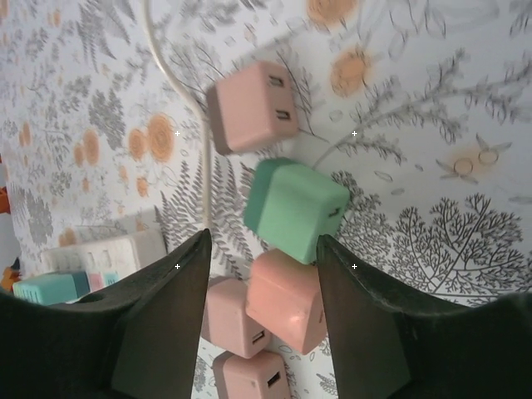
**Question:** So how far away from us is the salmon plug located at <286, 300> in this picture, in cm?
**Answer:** 16.6 cm.

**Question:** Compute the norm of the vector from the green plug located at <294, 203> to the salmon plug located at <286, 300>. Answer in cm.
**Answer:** 5.0 cm.

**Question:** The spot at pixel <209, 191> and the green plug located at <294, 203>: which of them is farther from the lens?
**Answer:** The spot at pixel <209, 191>.

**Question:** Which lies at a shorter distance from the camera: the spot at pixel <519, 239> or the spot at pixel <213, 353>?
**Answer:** The spot at pixel <519, 239>.

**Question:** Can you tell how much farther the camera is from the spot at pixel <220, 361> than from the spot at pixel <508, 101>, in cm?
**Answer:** 10.1 cm.

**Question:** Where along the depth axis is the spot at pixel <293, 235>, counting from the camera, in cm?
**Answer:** 16.0 cm.

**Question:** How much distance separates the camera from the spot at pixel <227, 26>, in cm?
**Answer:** 20.6 cm.

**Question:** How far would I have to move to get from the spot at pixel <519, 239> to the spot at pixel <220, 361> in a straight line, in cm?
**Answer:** 18.6 cm.

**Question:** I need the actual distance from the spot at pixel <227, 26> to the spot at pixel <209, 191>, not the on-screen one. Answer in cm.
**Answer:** 11.0 cm.

